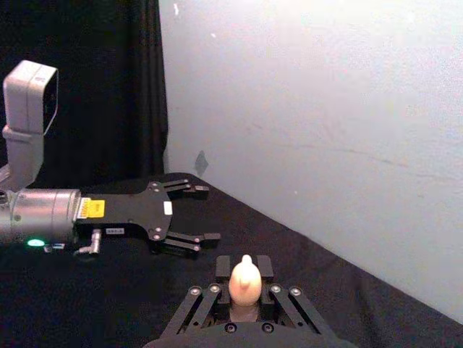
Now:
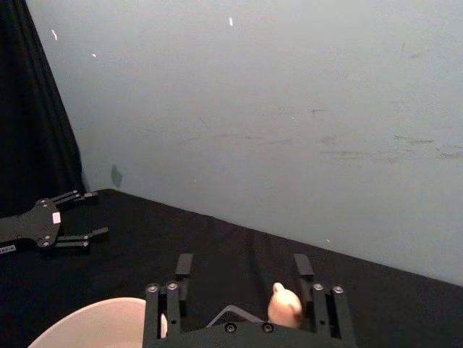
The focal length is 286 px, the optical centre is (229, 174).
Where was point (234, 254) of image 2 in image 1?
[339, 294]
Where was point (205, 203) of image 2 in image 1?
[301, 219]
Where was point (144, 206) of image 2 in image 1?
[227, 204]
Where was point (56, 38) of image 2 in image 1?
[176, 13]
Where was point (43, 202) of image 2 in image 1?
[154, 186]
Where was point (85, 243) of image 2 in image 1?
[196, 248]
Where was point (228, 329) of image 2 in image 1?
on the gripper
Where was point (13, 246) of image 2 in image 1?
[122, 229]
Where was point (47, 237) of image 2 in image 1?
[158, 229]
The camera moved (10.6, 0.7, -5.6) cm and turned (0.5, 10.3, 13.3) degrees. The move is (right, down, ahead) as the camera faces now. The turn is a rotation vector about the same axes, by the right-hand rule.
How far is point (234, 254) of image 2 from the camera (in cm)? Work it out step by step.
Same point in image 1: (339, 294)
Lens distortion: small
Without the rotation = (339, 294) rotated by (-0.5, -10.3, -13.3) degrees = (307, 269)
Parallax in x = 307 - 234 = 73 px
Pixels from centre = 307 - 229 = 78 px
Depth = (focal length · move right - pixels from centre · move ahead) / parallax = (286 · 10.6 - 78 · (-5.6)) / 73 = (3031.6 - (-436.8)) / 73 = 3468.4 / 73 = 47.5 cm
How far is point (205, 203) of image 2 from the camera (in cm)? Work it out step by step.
Same point in image 1: (301, 219)
Lens distortion: small
Without the rotation = (301, 219) rotated by (-0.5, -10.3, -13.3) degrees = (257, 209)
Parallax in x = 257 - 205 = 52 px
Pixels from centre = 257 - 229 = 28 px
Depth = (focal length · move right - pixels from centre · move ahead) / parallax = (286 · 10.6 - 28 · (-5.6)) / 52 = (3031.6 - (-156.8)) / 52 = 3188.4 / 52 = 61.3 cm
